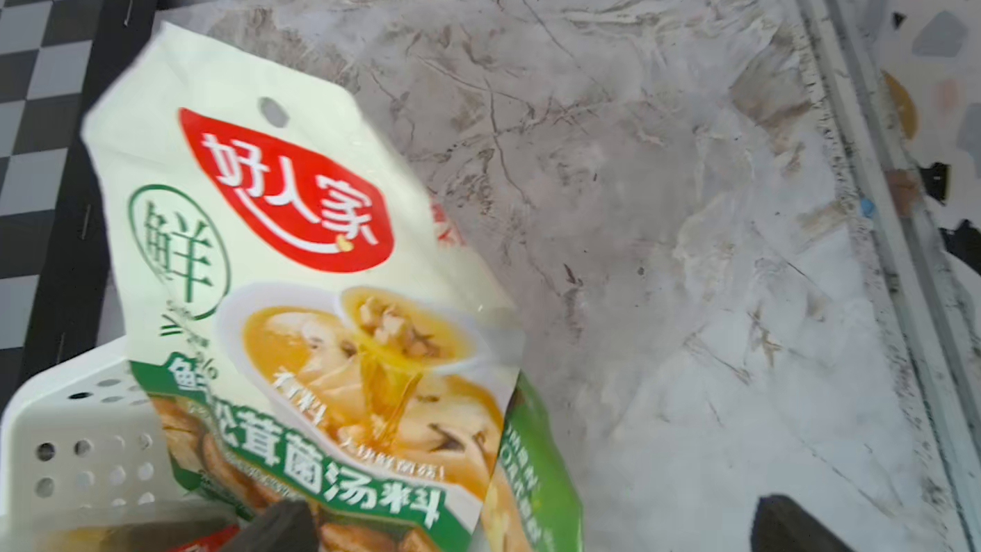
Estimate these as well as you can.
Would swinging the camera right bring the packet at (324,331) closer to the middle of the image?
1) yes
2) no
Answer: 2
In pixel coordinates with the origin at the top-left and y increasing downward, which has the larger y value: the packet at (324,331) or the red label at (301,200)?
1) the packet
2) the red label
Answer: 1
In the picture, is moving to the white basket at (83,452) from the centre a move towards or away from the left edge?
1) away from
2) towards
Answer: 2
